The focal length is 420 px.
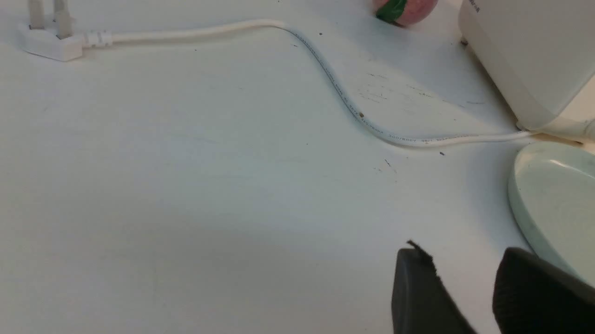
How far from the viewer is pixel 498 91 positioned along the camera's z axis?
47.1 cm

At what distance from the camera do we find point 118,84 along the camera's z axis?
28.3 centimetres

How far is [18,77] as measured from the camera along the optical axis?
0.258 meters

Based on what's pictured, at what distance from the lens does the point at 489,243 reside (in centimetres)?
29.5

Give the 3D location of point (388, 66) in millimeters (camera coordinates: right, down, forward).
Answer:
(91, -109, 430)

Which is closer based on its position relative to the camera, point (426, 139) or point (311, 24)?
point (426, 139)

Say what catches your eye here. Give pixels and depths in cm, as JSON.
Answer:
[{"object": "plug", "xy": [51, 39], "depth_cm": 27.6}]

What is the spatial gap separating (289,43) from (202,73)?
0.362 ft

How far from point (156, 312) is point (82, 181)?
84 millimetres

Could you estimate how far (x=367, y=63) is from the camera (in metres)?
0.420

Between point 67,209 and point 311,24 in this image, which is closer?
point 67,209

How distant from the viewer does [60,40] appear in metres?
0.277

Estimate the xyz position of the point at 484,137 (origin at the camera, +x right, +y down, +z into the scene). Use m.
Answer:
(0.169, -0.032, 0.386)

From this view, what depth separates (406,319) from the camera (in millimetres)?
92

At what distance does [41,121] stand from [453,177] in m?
0.288

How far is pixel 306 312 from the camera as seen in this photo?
21.4 centimetres

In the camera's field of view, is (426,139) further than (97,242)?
Yes

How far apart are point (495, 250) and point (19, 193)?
0.947 feet
